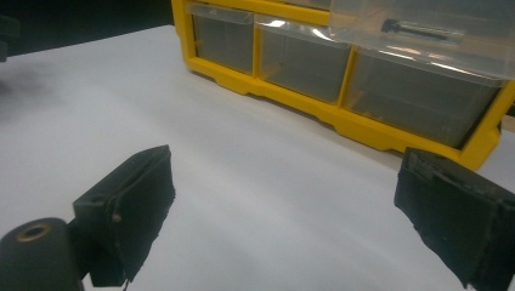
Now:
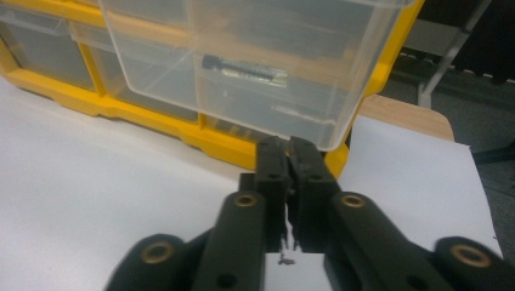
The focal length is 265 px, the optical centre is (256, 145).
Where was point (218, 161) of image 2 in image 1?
[348, 140]
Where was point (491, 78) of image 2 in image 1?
out of view
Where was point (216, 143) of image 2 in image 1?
[352, 121]
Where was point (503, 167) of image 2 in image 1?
out of view
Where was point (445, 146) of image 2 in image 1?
out of view
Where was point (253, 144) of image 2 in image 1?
[387, 125]
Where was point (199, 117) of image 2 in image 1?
[340, 97]
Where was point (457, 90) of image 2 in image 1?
out of view
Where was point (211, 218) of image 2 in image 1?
[346, 178]
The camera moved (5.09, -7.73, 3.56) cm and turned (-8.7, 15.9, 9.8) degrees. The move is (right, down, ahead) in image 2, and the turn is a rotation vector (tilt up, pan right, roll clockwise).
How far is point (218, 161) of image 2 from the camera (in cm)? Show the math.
Match in image 1: (348, 140)
Lens distortion: small
With the camera's turn undone = (348, 140) rotated by (8.7, -15.9, -9.8) degrees = (267, 92)
Disparity in y = 92 - 161 = -69 px
Pixels from centre = 92 - 145 = -53 px
Depth = (focal length * move down - pixels from centre * move ahead) / disparity = (265 * (-7.73) - (-53) * 3.56) / (-69) = (-2048.45 - (-188.68)) / (-69) = -1859.77 / (-69) = 27.0 cm
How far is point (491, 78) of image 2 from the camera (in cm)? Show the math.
Match in image 1: out of view, so can't triangulate
Estimated depth: about 176.3 cm
